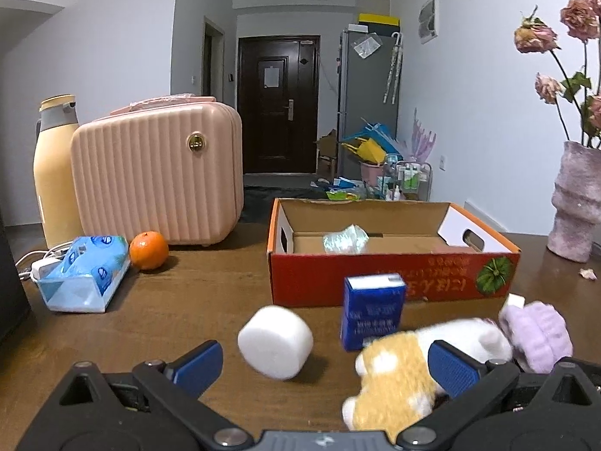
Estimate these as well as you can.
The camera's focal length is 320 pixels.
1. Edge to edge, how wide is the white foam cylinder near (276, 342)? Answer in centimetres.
~5.8 centimetres.
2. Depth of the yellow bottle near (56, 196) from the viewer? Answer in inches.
~17.4 inches.
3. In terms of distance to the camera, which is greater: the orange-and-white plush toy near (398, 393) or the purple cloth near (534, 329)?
The purple cloth.
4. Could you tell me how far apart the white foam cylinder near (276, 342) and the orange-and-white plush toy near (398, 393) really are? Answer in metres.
~0.105 metres.
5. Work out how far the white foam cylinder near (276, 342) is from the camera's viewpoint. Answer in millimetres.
~251 millimetres.
